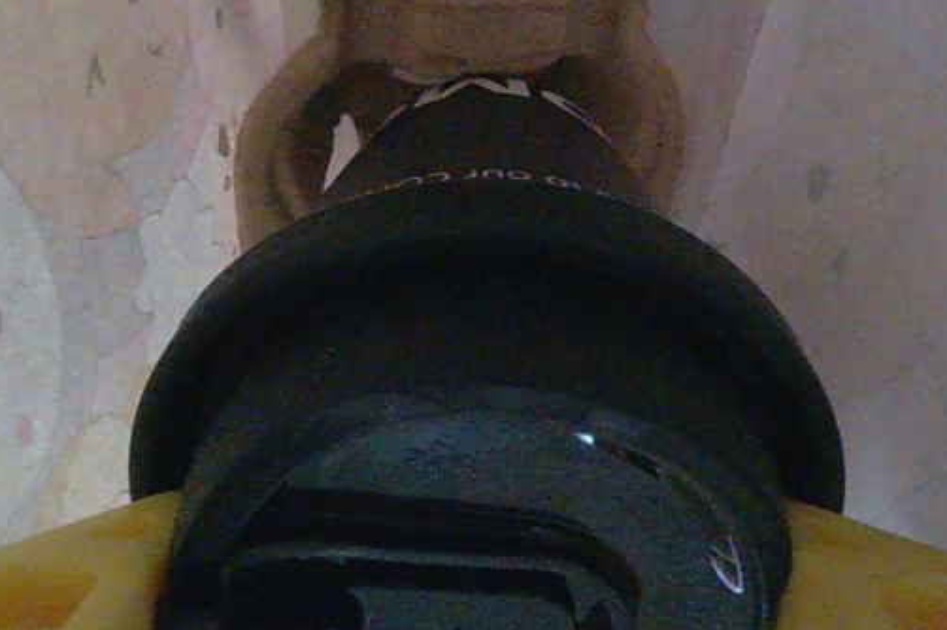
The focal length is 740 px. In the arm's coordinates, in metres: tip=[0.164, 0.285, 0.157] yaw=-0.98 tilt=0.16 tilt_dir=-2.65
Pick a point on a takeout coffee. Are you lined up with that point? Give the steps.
Takeout coffee: pixel (476, 442)
Spot straight below the gripper: (482, 534)
Offset right in the picture ≈ 0.000 m
Offset up in the picture ≈ 0.032 m
Picture right, in the arm's axes = (cos(yaw), sin(yaw)) = (cos(-0.98), sin(-0.98)) = (0.557, -0.830)
Picture up, in the arm's axes = (-sin(yaw), cos(yaw)) = (0.830, 0.557)
Move = offset right × picture right + offset up × picture up = 0.000 × (0.557, -0.830) + 0.032 × (0.830, 0.557) = (0.027, 0.018) m
Target = tip + move = (0.164, 0.285) + (0.027, 0.018) = (0.191, 0.303) m
Distance to move = √(0.027² + 0.018²) = 0.032 m
Lined up (within 0.02 m)? 0.032 ≥ 0.02, so no
